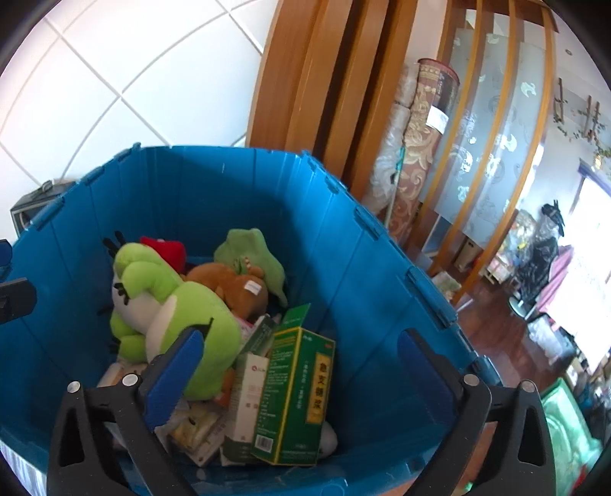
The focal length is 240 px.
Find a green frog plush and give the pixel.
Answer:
(172, 313)

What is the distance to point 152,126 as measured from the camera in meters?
0.46

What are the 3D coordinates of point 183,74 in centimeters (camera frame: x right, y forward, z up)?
(-31.7, 41.5, 48.0)

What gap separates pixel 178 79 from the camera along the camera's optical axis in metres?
0.42

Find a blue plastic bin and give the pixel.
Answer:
(191, 183)

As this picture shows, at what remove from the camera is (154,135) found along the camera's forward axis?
0.48 meters

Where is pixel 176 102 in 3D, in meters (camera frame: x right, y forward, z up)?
(-0.336, 0.453, 0.407)

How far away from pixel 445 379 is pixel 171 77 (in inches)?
29.00

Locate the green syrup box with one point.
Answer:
(296,397)

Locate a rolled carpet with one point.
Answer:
(420, 145)

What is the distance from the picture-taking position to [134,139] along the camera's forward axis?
0.46 meters

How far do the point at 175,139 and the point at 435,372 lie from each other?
0.69 m

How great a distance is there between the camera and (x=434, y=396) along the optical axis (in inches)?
2.66

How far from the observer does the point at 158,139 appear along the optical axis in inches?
19.26

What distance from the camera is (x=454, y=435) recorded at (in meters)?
0.04

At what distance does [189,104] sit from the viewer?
0.47m
